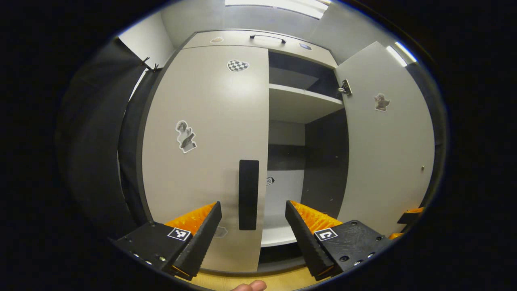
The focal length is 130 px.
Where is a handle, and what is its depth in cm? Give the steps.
Location: (248, 194)
Opposite edges: (238, 194), (258, 195)
Span in the image = √((258 − 238)² + (195 − 194)²) = 20 px
Actual span ≈ 2.9 cm
Depth = focal length × actual span ÷ span in the image = 130 × 2.9 ÷ 20 = 18.9 cm
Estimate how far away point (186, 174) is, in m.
0.196
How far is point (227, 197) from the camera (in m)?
0.206
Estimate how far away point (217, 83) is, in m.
0.216
